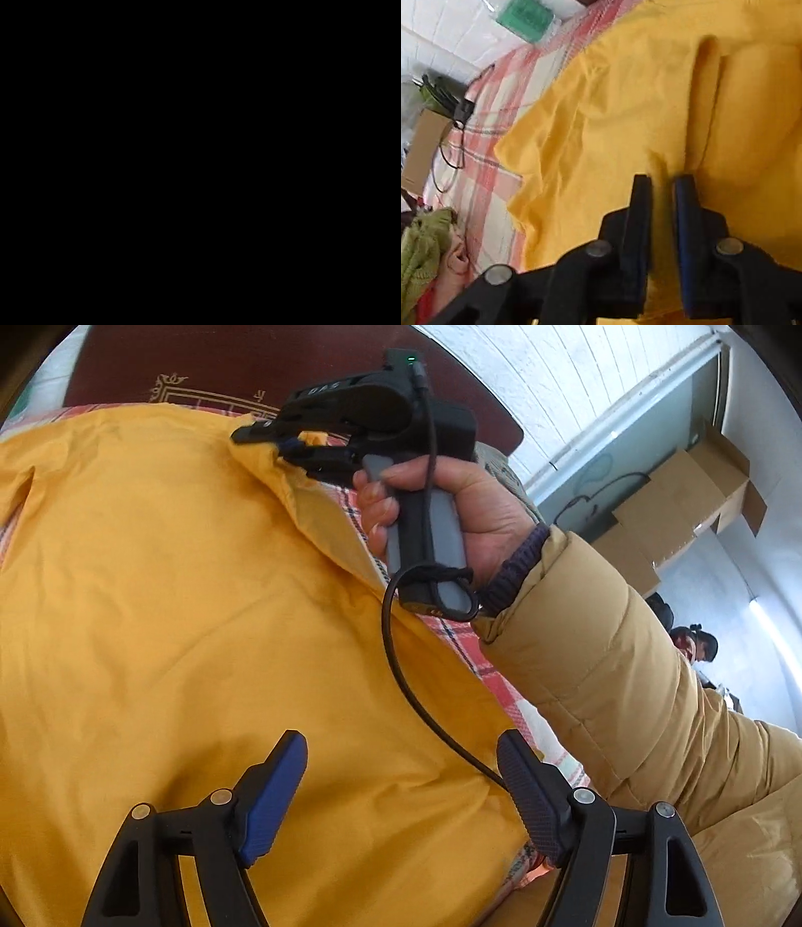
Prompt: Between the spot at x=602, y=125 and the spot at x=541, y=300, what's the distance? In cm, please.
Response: 17 cm

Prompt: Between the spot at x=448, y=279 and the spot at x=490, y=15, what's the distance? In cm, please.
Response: 40 cm

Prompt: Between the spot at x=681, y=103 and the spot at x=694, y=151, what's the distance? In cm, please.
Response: 2 cm

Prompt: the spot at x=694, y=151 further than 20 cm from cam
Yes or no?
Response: No

